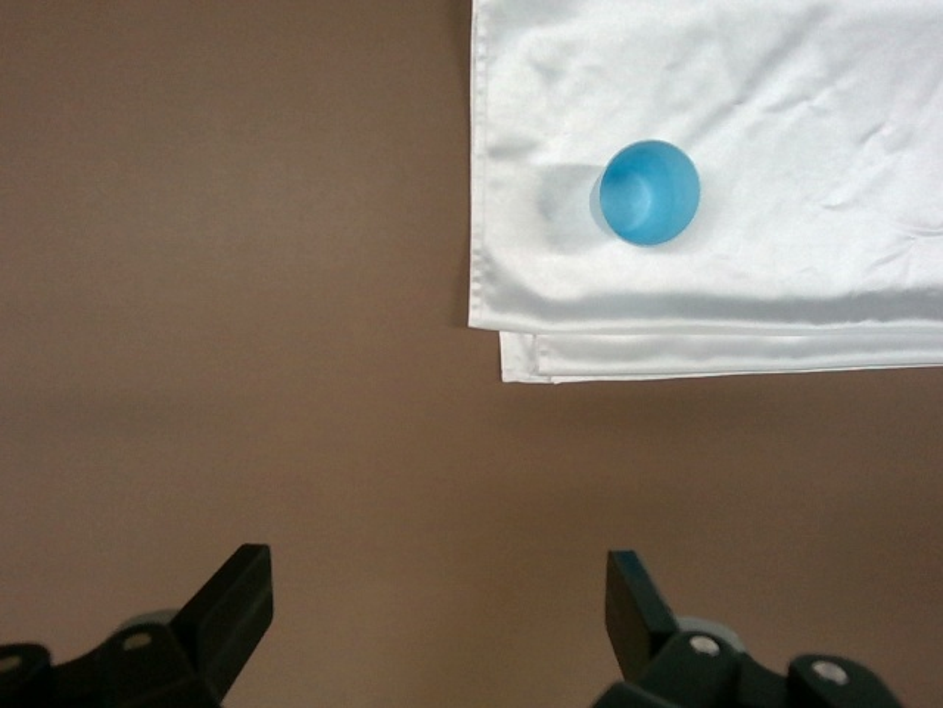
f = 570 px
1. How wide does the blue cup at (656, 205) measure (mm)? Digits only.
75
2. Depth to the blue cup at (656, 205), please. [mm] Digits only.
437
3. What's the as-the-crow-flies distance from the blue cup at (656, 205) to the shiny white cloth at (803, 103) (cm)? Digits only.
17.8
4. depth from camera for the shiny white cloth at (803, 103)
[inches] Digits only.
19.0
